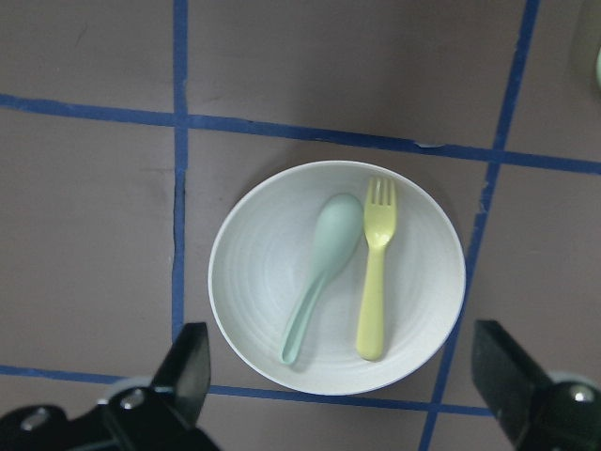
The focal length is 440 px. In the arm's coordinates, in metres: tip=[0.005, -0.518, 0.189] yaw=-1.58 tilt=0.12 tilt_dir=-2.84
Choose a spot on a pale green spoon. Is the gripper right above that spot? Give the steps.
Pale green spoon: pixel (339, 227)
Spot straight below the gripper: (319, 197)
Gap right in the picture ~ 0.015 m
Gap up in the picture ~ -0.019 m
Picture right, in the arm's axes = (cos(yaw), sin(yaw)) = (cos(-1.58), sin(-1.58)) = (-0.009, -1.000)
Picture up, in the arm's axes = (-sin(yaw), cos(yaw)) = (1.000, -0.009)
Move = gap right * picture right + gap up * picture up = 0.015 * (-0.009, -1.000) + (-0.019) * (1.000, -0.009) = (-0.019, -0.015) m
Target = tip + move = (0.005, -0.518) + (-0.019, -0.015) = (-0.014, -0.533) m
Length of the move = sqrt((-0.019)**2 + (-0.015)**2) = 0.024 m
Lined up (within 0.02 m)? 0.024 >= 0.02, so no
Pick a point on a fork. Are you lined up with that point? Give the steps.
Fork: pixel (378, 216)
Spot straight below the gripper: (319, 197)
Gap right in the picture ~ 0.045 m
Gap up in the picture ~ -0.013 m
Picture right, in the arm's axes = (cos(yaw), sin(yaw)) = (cos(-1.58), sin(-1.58)) = (-0.009, -1.000)
Picture up, in the arm's axes = (-sin(yaw), cos(yaw)) = (1.000, -0.009)
Move = gap right * picture right + gap up * picture up = 0.045 * (-0.009, -1.000) + (-0.013) * (1.000, -0.009) = (-0.013, -0.045) m
Target = tip + move = (0.005, -0.518) + (-0.013, -0.045) = (-0.008, -0.563) m
Length of the move = sqrt((-0.013)**2 + (-0.045)**2) = 0.047 m
Lined up (within 0.02 m)? 0.047 >= 0.02, so no
